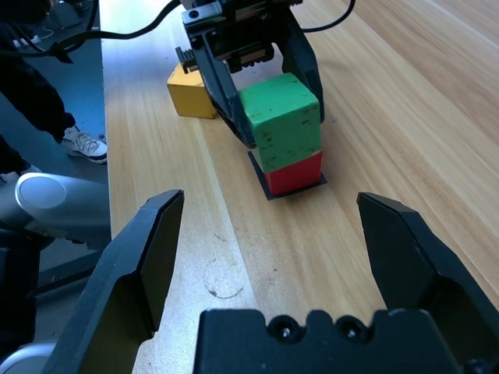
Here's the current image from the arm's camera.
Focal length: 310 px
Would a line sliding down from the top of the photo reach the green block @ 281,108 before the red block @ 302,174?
Yes

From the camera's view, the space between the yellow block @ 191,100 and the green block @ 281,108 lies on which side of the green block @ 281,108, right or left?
Left

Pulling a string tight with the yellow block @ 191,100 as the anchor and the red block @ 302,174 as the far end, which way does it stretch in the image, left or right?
Right

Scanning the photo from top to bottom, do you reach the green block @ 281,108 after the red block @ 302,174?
No

